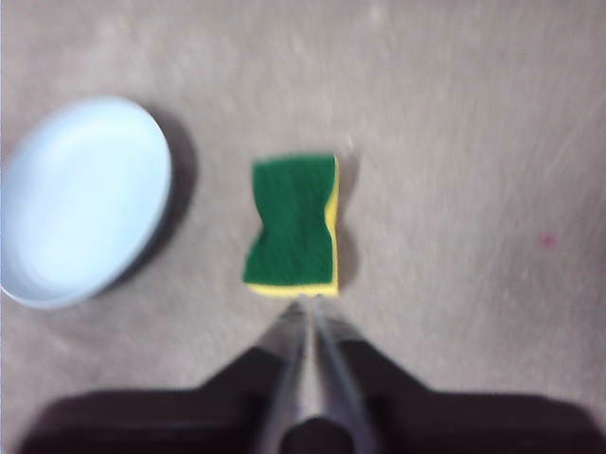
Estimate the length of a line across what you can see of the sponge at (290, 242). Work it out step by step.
Real size ≈ 10.3 cm
Opposite edges: (290, 296), (291, 155)
Size in pixels = √((291 - 290)² + (296 - 155)²) = 141 px
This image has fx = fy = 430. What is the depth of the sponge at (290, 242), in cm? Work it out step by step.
Depth = focal length × real size / size in pixels = 430 × 10.3 / 141 = 31.4 cm
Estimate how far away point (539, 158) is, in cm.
29.8
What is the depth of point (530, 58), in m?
0.324
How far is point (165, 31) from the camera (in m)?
0.461
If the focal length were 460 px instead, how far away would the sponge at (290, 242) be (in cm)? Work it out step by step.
Depth = focal length × real size / size in pixels = 460 × 10.3 / 141 = 33.6 cm
